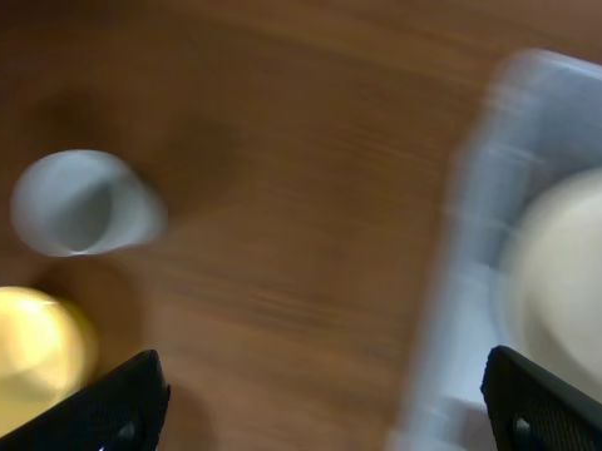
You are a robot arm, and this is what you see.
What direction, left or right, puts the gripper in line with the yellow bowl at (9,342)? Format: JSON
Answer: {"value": "left"}
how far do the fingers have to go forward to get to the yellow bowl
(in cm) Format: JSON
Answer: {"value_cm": 21.2}
